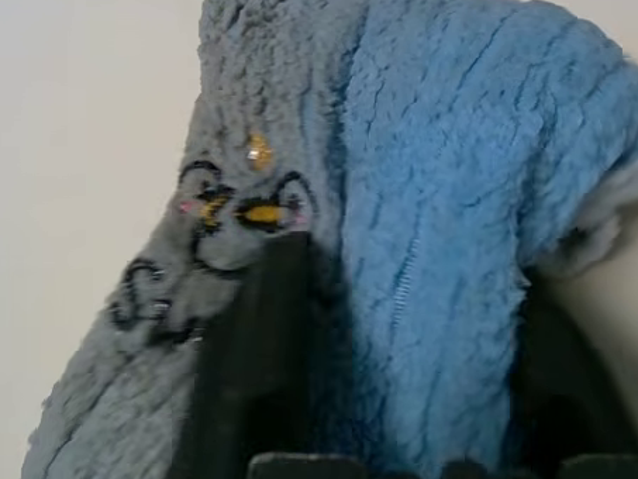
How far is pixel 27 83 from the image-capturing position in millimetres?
202

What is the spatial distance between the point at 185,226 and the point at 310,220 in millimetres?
28

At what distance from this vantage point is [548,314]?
0.091 meters

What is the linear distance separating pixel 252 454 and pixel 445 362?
0.110ft

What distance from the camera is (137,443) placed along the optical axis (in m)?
0.103

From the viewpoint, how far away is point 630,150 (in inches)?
3.62

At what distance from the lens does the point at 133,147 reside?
16.9 cm

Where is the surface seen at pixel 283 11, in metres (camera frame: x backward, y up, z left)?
(-0.119, 0.050, 0.008)

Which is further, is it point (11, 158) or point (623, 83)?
point (11, 158)

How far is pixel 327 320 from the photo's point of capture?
0.100 meters

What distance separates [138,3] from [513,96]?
14.5 cm

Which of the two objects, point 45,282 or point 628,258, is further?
point 45,282

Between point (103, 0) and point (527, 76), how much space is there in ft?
0.535

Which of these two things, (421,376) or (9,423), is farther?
(9,423)

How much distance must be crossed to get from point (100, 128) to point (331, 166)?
10.3cm

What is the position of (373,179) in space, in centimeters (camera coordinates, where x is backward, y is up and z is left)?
(-10.1, 1.1, -1.0)

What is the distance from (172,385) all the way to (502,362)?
5.9cm

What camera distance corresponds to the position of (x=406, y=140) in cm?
9.9

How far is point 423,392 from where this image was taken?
8.7 centimetres

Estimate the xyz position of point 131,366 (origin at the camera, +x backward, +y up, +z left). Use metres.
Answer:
(-0.109, -0.024, 0.036)

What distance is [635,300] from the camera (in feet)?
0.354
